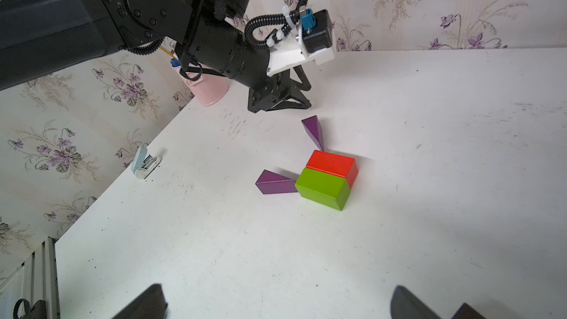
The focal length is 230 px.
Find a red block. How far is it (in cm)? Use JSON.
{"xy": [336, 165], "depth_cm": 29.2}
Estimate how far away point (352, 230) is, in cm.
26.7
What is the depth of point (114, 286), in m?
0.388
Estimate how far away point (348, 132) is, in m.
0.354
